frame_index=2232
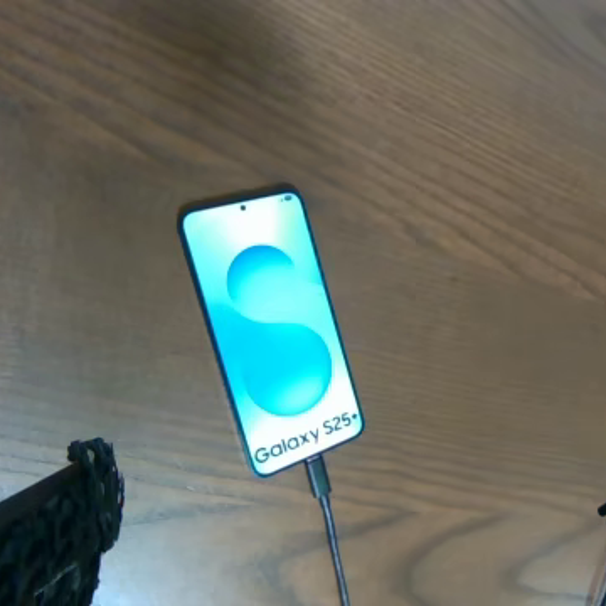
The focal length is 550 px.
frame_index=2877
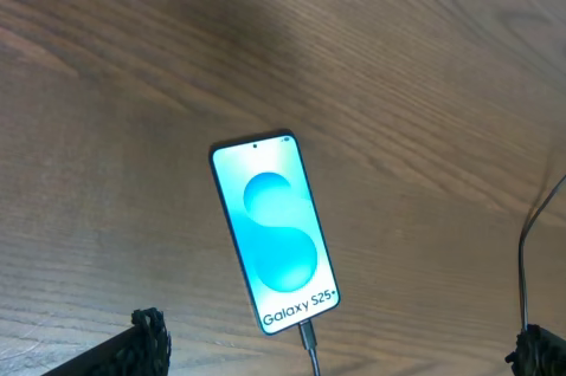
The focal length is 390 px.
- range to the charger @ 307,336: 0.330 meters
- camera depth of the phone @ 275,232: 0.315 meters
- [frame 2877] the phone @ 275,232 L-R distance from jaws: left by 0.054 meters
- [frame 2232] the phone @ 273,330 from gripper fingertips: 0.227 meters
